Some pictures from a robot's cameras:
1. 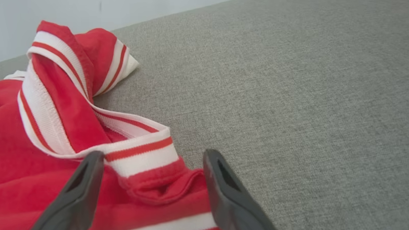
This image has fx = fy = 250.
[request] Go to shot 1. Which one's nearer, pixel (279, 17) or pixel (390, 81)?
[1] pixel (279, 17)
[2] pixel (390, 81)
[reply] 2
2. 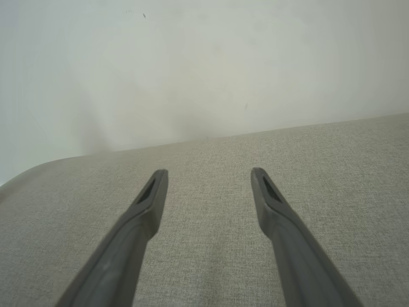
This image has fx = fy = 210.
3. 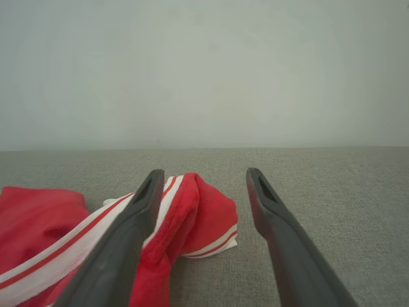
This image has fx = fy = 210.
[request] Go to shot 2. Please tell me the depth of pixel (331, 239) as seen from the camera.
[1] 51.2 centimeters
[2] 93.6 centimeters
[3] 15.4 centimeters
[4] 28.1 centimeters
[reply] 3
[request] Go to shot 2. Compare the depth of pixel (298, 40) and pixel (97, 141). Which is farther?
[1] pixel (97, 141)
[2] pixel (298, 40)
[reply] 1
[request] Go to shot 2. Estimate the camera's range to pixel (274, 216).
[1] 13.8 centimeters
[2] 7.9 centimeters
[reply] 2
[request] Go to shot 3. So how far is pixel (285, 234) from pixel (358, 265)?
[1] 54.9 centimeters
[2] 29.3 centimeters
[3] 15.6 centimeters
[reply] 3
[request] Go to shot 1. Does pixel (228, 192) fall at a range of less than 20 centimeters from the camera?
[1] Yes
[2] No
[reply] 1
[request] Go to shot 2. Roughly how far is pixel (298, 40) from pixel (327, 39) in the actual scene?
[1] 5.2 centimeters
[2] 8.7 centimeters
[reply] 1
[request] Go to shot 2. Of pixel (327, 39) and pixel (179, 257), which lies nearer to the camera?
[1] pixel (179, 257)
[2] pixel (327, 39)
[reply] 1
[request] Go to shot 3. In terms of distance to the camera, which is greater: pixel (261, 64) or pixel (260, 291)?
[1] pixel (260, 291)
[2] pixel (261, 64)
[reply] 2
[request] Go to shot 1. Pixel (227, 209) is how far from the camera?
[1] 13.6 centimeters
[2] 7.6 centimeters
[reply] 2
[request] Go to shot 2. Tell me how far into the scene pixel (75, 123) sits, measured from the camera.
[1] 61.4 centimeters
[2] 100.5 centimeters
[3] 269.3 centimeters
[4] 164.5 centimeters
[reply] 1
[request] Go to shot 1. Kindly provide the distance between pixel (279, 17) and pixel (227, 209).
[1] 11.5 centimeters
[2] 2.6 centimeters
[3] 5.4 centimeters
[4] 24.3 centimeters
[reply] 4
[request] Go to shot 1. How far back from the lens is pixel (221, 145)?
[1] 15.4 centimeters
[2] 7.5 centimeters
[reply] 1
